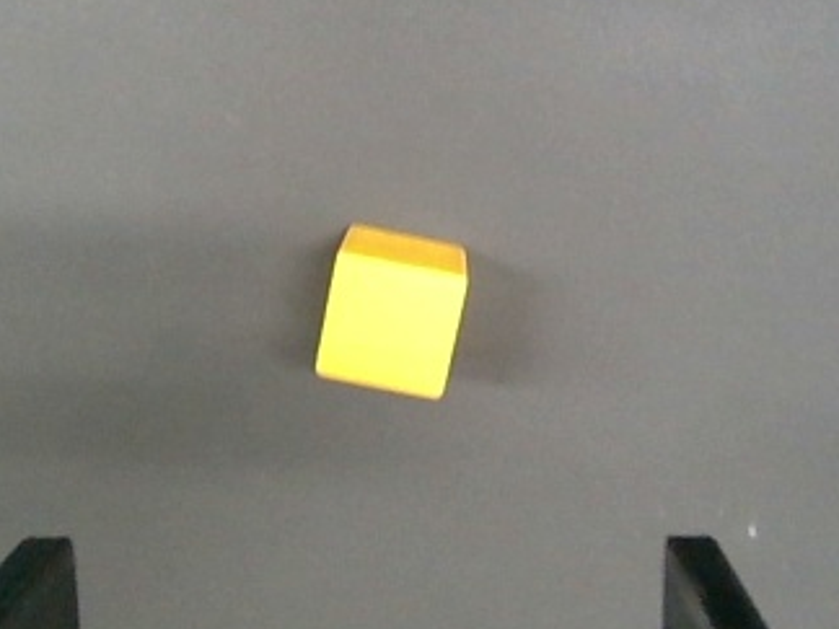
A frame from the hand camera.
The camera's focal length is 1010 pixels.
Is the small bright yellow cube small enough across to fit a 100 mm opening?

Yes

what depth is the small bright yellow cube at
Measure in millimeters. Number only.

375

